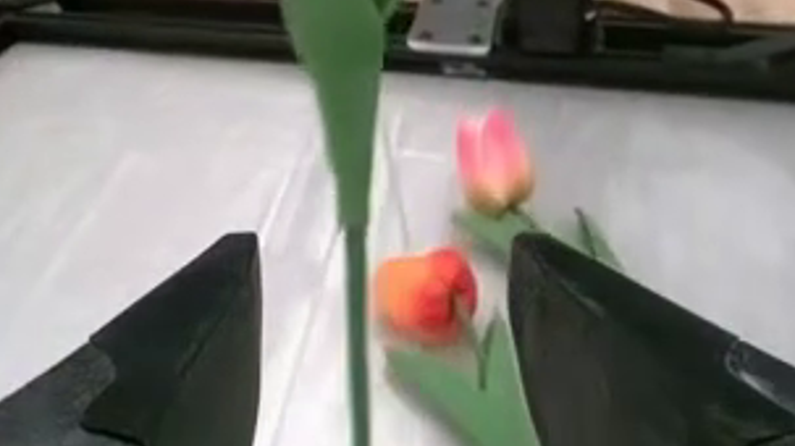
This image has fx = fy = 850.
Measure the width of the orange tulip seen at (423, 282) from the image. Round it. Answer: about 4 cm
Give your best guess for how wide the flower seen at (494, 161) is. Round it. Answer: about 3 cm
